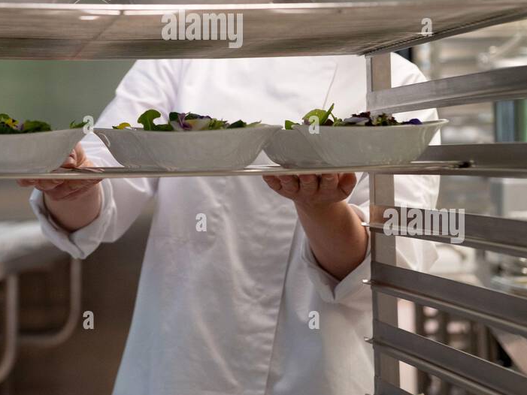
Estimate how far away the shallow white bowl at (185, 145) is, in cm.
106.1
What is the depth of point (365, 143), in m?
1.115
